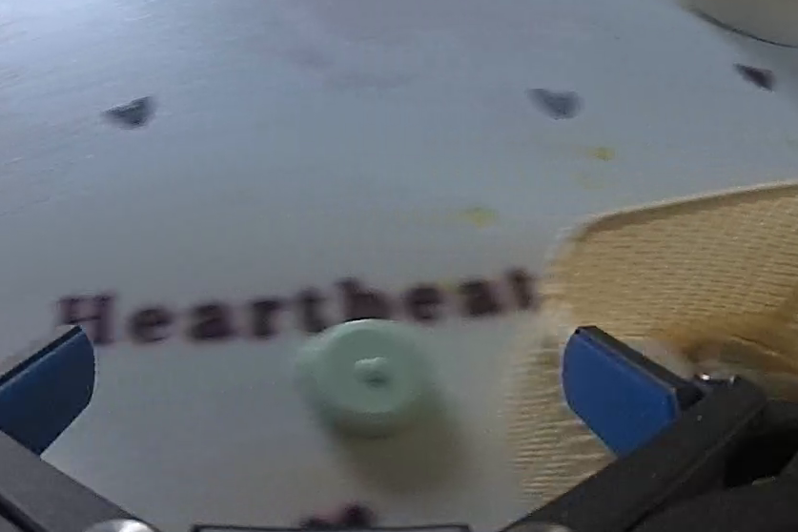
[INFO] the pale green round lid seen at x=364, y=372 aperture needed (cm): 4.9
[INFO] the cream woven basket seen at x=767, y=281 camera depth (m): 0.274
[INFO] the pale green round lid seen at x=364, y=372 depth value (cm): 27.2
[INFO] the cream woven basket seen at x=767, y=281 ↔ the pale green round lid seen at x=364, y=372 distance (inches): 7.3
